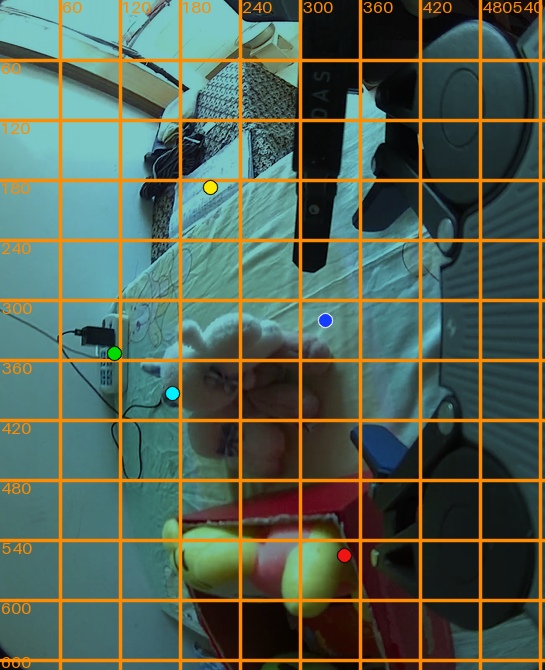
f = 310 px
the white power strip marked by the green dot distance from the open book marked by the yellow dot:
17 in
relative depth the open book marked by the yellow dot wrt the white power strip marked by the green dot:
5 in
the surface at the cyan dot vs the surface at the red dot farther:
the surface at the cyan dot
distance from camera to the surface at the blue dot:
12 in
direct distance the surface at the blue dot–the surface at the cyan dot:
7 in
